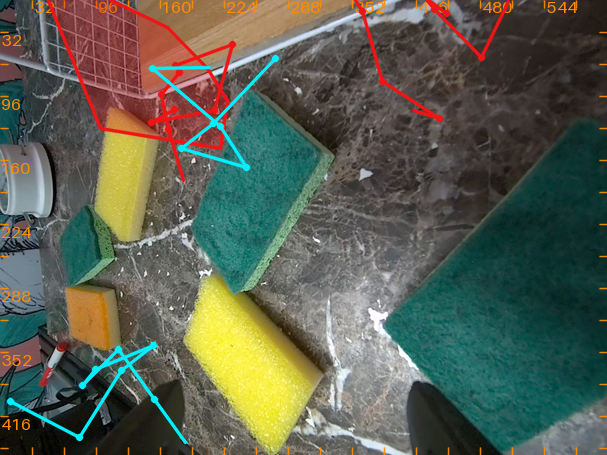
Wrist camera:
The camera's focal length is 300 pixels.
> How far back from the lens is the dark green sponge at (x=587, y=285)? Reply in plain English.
It's 10.8 cm away.
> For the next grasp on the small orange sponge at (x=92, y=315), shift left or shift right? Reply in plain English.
Should be left.
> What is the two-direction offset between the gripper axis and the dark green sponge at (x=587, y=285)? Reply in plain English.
11.0 cm right and 2.2 cm up.
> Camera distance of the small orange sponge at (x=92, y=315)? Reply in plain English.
Estimated at 38.4 cm.
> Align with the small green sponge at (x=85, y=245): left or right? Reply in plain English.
Left, that's it.
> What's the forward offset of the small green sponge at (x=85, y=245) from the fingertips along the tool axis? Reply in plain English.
26.7 cm or so.
